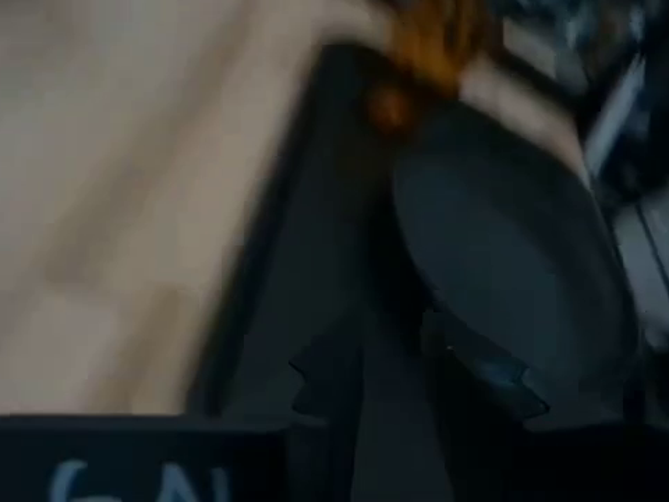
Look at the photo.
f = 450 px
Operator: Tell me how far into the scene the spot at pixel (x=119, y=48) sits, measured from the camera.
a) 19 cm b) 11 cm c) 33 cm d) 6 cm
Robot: c
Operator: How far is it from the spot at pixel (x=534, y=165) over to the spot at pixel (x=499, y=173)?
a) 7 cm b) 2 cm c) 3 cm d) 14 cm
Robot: a
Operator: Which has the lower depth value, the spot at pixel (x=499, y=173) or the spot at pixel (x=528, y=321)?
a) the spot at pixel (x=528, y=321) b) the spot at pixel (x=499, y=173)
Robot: a
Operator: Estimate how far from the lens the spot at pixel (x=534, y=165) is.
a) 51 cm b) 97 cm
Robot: a
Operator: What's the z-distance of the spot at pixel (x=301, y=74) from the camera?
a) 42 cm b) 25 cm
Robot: a
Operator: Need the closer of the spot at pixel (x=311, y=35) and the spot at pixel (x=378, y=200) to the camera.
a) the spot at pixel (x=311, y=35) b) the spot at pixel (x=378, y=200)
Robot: b
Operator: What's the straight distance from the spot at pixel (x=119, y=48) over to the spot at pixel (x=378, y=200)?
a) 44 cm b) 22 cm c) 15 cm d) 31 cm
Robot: b
